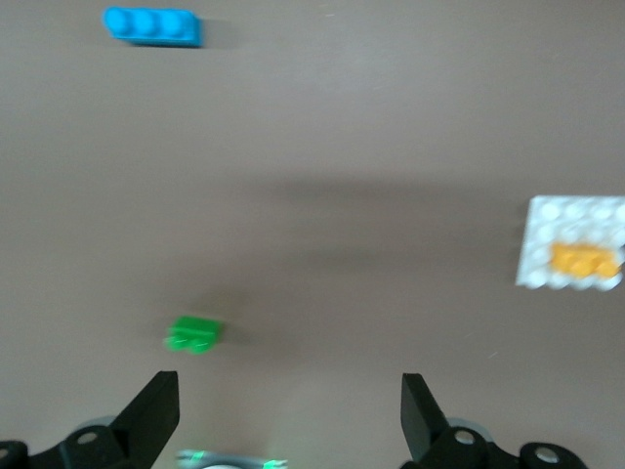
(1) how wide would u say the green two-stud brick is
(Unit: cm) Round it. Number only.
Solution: 8
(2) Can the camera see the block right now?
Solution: Yes.
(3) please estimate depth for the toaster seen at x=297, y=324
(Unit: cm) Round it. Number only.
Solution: Not in this picture.
